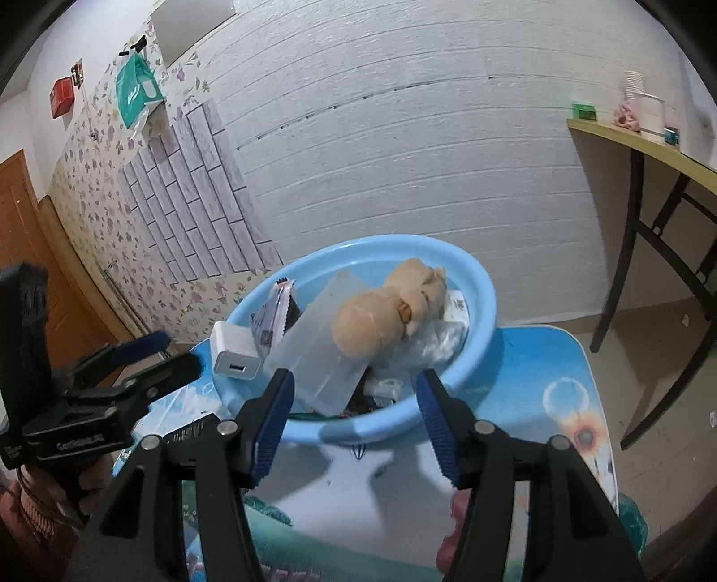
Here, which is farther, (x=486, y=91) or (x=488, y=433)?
(x=486, y=91)

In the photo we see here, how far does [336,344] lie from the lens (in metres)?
0.174

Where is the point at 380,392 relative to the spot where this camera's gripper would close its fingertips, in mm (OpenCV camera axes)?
(17, 31, 66)

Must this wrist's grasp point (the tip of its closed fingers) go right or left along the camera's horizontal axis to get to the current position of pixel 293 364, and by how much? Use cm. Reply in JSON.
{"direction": "left", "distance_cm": 4.2}

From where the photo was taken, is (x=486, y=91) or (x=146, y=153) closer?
(x=486, y=91)

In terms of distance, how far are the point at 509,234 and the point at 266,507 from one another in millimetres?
763

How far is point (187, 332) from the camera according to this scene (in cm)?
128.2

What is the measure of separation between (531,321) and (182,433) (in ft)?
3.193

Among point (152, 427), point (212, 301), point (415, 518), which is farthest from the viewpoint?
point (212, 301)

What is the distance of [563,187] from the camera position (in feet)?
1.677

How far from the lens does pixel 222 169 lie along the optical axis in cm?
67.9

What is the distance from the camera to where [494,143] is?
0.506m

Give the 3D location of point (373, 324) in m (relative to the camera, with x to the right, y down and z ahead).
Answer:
(0.010, 0.013, 0.159)

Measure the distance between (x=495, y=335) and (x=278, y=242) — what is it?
0.704 metres

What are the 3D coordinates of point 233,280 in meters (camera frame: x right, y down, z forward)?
(-0.458, -0.082, 0.960)

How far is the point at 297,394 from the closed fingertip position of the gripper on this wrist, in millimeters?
61

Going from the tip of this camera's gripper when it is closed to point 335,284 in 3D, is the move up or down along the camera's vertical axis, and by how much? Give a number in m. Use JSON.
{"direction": "up", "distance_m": 0.050}

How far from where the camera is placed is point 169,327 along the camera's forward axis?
51.52 inches

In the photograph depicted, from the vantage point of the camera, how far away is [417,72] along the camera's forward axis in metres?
0.440

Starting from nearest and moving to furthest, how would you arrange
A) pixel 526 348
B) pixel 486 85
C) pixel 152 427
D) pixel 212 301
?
pixel 526 348 → pixel 152 427 → pixel 486 85 → pixel 212 301

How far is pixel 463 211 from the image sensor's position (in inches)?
25.11

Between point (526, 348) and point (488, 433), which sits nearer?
point (488, 433)

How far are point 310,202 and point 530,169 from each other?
1.920 ft

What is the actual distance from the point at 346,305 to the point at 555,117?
2.272 feet

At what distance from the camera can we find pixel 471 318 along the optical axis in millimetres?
203

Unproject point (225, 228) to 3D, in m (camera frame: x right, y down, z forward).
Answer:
(-0.430, -0.243, 0.816)

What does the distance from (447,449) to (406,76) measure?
2.205 ft
